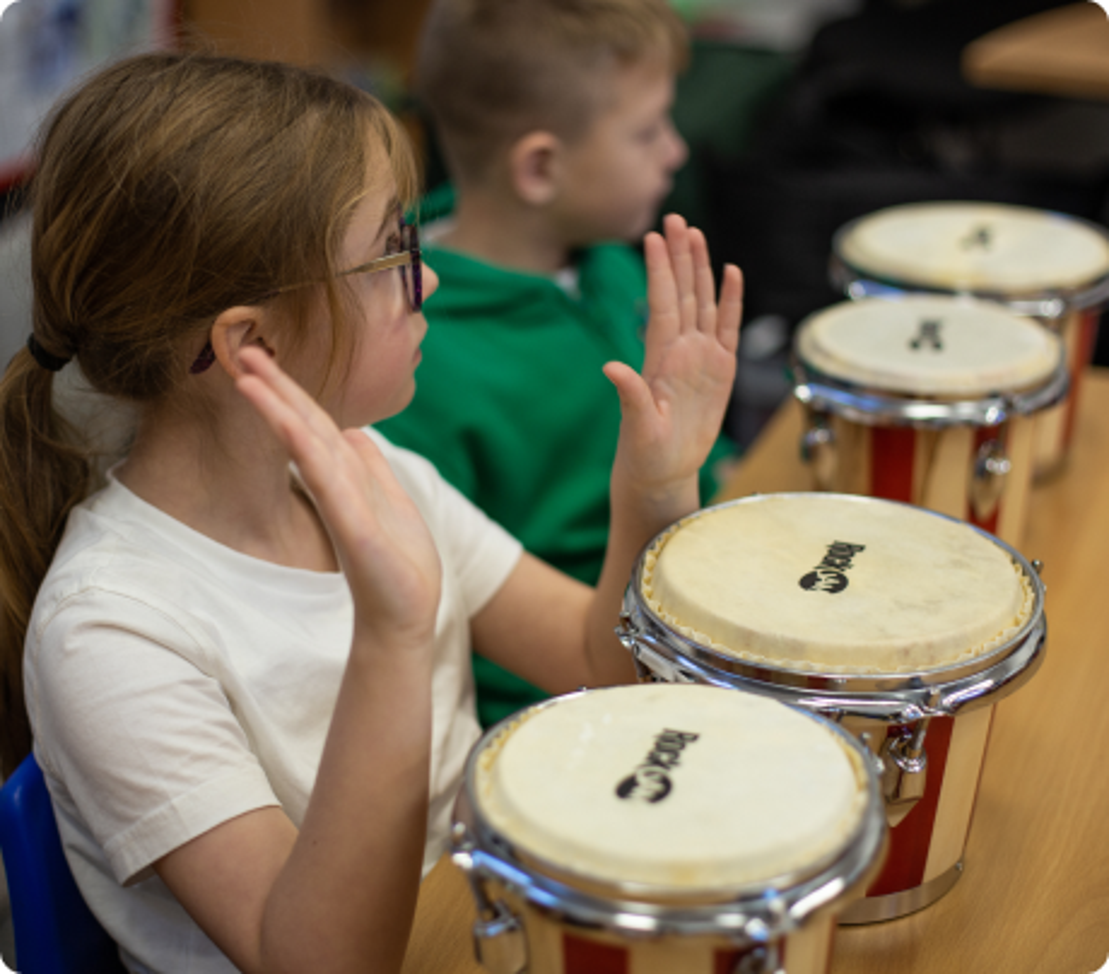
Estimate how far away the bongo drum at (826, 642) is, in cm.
126.7
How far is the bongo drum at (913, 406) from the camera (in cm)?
154.5
